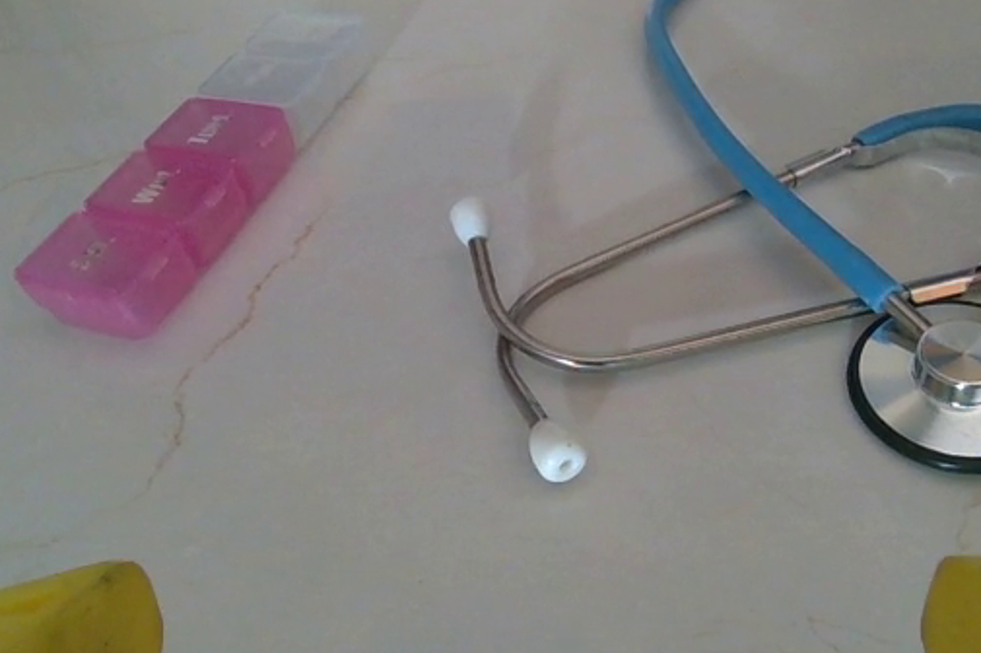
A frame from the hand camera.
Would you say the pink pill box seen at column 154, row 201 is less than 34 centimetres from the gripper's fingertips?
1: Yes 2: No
1
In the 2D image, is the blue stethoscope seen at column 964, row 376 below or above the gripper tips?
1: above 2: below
1
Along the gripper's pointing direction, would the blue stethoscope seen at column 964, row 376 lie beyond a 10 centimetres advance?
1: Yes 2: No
2
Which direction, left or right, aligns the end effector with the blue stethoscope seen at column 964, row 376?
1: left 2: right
2
